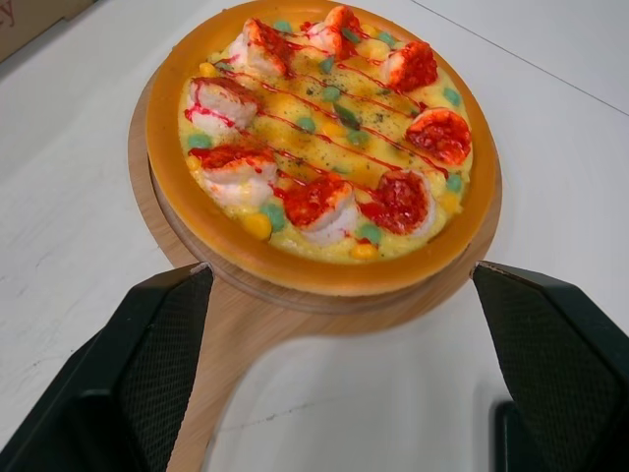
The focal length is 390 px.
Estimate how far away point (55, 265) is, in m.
0.154
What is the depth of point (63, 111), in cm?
18.1
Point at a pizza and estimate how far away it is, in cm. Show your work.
Position in the image: (326, 133)
Endpoints: (186, 157), (467, 119)
Apparent span = √((467 - 186)² + (157 - 119)²) = 284 px
Real span ≈ 13.1 cm
Distance = focal length × real span / apparent span = 390 × 13.1 / 284 = 18.0 cm
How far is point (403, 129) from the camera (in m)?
0.185
